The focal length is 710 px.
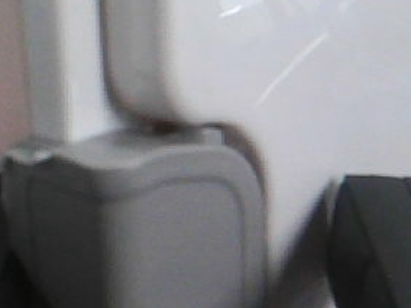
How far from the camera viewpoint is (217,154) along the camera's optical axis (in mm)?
91

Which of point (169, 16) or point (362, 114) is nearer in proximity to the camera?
point (169, 16)

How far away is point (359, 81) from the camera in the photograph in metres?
0.122

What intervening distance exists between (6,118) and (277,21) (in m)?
0.040

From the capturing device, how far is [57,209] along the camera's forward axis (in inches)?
3.39

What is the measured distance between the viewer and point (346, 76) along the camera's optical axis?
4.60 inches

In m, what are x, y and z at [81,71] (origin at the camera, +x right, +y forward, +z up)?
(-0.015, 0.086, 0.010)

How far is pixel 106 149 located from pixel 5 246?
2.0 centimetres

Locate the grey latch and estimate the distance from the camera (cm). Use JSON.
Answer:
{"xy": [133, 285], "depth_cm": 8.6}

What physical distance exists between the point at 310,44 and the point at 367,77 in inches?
0.94

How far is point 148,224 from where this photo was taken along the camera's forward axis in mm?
84

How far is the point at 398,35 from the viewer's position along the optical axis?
0.440 ft

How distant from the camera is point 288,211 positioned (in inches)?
4.37

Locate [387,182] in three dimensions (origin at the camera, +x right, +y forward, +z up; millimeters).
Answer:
(27, 111, -4)

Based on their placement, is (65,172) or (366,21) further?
(366,21)

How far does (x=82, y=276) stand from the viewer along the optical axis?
0.087 metres

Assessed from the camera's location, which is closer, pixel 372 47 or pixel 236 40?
pixel 236 40

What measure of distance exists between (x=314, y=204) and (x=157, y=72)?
0.141ft
